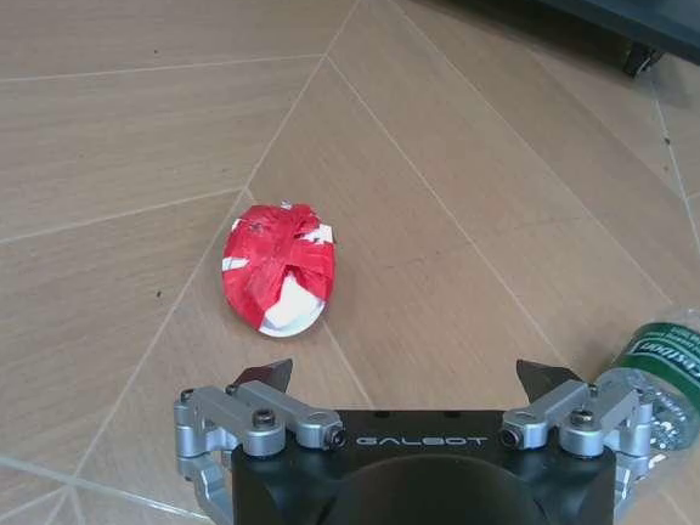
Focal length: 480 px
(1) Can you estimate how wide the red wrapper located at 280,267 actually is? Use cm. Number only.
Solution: 6.3
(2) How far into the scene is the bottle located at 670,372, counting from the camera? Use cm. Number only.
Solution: 27.9
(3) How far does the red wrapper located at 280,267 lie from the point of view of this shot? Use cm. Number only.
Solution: 27.1
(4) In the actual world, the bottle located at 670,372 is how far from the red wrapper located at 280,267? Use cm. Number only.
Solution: 23.5
